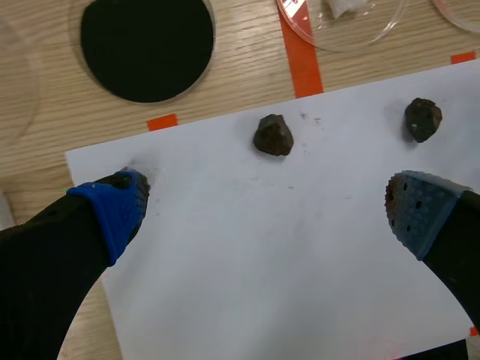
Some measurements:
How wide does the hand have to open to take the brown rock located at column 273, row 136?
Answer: 2.5 cm
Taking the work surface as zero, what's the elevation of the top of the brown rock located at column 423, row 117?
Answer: 2.1 cm
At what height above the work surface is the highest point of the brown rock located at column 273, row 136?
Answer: 2.2 cm
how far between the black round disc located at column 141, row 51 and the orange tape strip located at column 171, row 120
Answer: 4.8 cm
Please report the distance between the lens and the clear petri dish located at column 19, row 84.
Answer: 18.9 cm
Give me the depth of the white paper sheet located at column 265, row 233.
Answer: 21.0 cm
